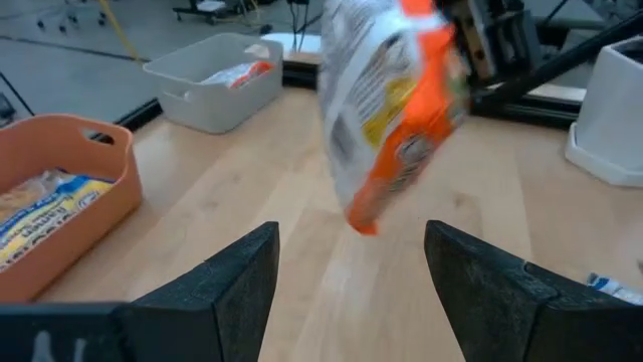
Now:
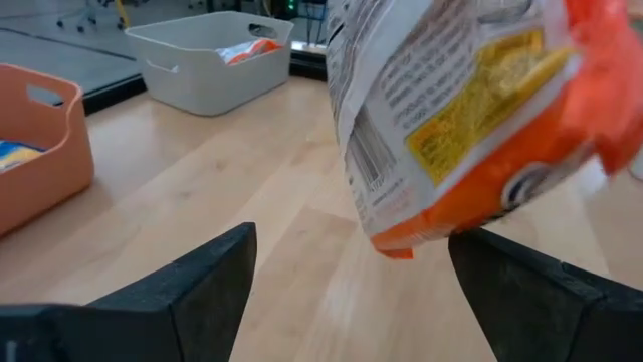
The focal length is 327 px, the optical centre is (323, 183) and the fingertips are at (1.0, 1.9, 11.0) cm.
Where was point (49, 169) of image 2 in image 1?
[117, 195]
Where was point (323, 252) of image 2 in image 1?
[322, 241]
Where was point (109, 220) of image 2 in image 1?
[160, 230]
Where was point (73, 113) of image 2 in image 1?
[128, 151]
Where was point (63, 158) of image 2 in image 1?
[125, 186]
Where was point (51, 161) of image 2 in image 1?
[118, 190]
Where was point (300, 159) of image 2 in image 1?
[301, 165]
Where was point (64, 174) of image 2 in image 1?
[125, 197]
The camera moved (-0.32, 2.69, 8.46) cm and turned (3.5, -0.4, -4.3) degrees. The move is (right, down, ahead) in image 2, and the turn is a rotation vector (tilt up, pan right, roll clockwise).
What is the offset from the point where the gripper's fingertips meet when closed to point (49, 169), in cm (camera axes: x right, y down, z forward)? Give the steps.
Same point in image 1: (117, 195)
Lens distortion: small
With the camera's turn undone = (117, 195) rotated by (-3.5, 0.4, 4.3) degrees = (119, 200)
Disparity in x = 119 − 49 = 70 px
Pixels from centre = 119 − 323 = -204 px
Depth = (focal length × move right − pixels from centre × move ahead) / disparity = (327 × (-0.32) − (-204) × 8.46) / 70 = (-104.64 − (-1725.84)) / 70 = 1621.2 / 70 = 23.2 cm
Right of the camera ≈ -19.8 cm
Down from the camera ≈ -1.0 cm
From the fingertips = (right, down, depth) − fingertips = (-19.8, -1.0, 23.2) − (1.0, 1.9, 11.0) = (-20.8, -2.9, 12.2) cm
Would the fingertips close on that exact spot? no
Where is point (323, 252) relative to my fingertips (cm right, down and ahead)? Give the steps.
Same point in image 1: (322, 241)
Lens distortion: small, but the point shifts too little to triangulate reliably
Depth ≈ 23.9 cm
Right of the camera = (x − centre x) × depth / focal length = (323 − 323) × 23.9 / 327 = 0.0 cm
Down from the camera = (y − centre y) × depth / focal length = (252 − 183) × 23.9 / 327 = 5.0 cm
From the fingertips = (right, down, depth) − fingertips = (0.0, 5.0, 23.9) − (1.0, 1.9, 11.0) = (-1.0, 3.1, 12.9) cm
Would the fingertips close on that exact spot? no
